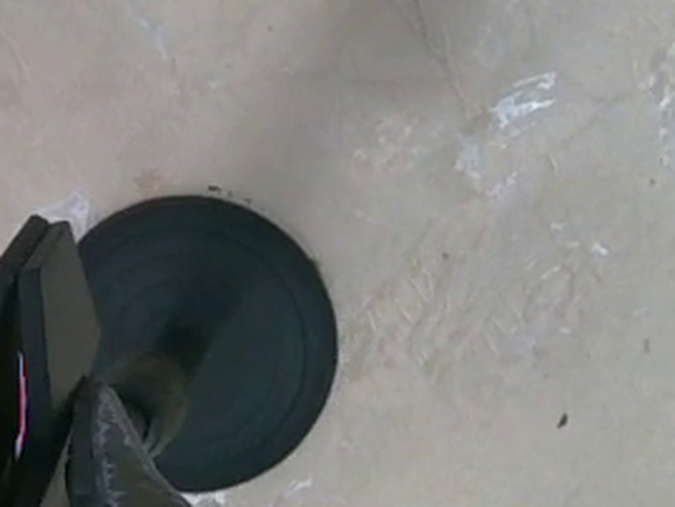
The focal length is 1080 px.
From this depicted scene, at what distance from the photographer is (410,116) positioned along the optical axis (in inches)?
15.90

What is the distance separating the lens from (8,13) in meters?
0.397

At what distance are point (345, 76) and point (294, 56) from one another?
1.9cm

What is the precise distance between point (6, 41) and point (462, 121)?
171 mm

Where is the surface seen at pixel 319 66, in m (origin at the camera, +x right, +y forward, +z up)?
(-0.008, 0.402, 0.068)

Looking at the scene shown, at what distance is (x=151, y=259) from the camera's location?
0.388 m

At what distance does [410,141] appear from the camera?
404 millimetres

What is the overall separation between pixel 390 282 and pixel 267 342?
0.051 m

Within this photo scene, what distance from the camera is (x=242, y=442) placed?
395mm

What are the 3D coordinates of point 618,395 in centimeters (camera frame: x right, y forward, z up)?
(9.4, 41.2, -4.9)

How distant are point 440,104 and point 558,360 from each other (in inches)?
3.91

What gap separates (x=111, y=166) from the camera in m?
0.402

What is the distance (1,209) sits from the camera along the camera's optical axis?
402 millimetres

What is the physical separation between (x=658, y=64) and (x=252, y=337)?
0.550ft

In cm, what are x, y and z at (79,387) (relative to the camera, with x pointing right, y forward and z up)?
(-3.3, 13.6, -1.7)

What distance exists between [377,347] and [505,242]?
0.058 metres

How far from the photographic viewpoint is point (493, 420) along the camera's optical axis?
0.411 metres

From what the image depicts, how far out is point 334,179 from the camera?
404 mm
